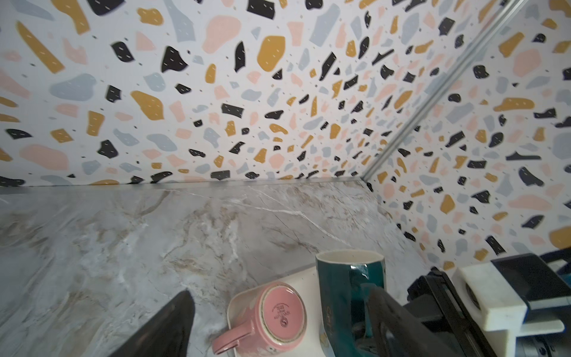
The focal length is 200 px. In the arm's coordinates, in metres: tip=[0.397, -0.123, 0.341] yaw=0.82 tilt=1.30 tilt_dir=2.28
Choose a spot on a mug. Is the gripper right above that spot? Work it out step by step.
Mug: pixel (342, 278)
Going straight down, the gripper lands: below the image
Gap right in the image ≈ 0.110 m
Gap up in the image ≈ 0.064 m
Image right, in the arm's axes = (cos(yaw), sin(yaw)) = (cos(0.82), sin(0.82)) = (0.682, 0.731)
Image up, in the arm's axes = (-sin(yaw), cos(yaw)) = (-0.731, 0.682)
Move = gap right * image right + gap up * image up = 0.110 * (0.682, 0.731) + 0.064 * (-0.731, 0.682) = (0.028, 0.124) m
New position = tip + move = (0.397, -0.123) + (0.028, 0.124) = (0.425, 0.001) m
Distance to move = sqrt(0.028^2 + 0.124^2) = 0.127 m
Lined up (within 0.02 m)? 0.127 >= 0.02, so no
